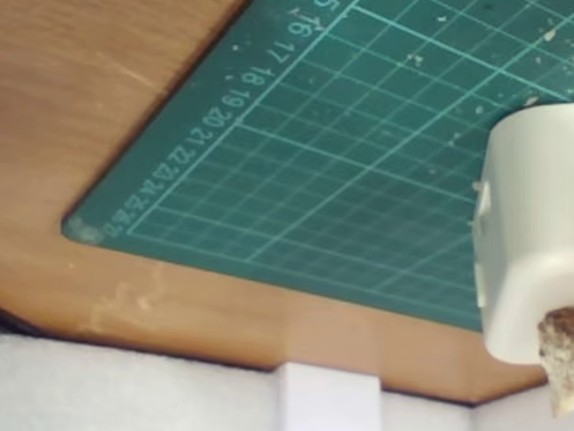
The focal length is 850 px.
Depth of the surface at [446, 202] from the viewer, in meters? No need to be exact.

0.37

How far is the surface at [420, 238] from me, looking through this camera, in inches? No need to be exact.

16

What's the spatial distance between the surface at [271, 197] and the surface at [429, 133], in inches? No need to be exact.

3

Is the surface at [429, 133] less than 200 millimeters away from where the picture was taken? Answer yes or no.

no

